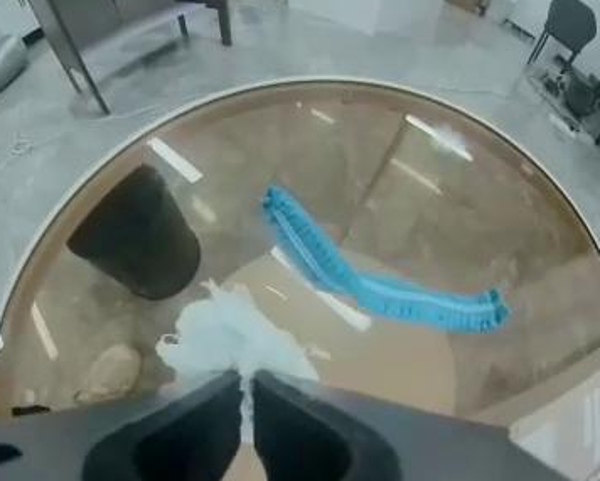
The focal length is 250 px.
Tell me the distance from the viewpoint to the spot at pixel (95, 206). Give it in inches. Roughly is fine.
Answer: I'd say 7 in.
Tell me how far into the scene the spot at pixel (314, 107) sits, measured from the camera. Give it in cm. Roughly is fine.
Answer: That's 26 cm.
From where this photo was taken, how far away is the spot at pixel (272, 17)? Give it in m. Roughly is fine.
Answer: Looks like 1.34 m.
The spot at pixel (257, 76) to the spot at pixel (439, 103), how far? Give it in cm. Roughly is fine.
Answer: Approximately 97 cm.
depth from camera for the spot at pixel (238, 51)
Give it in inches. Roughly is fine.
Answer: It's roughly 43 in from the lens.
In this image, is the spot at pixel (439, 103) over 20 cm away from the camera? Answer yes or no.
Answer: Yes
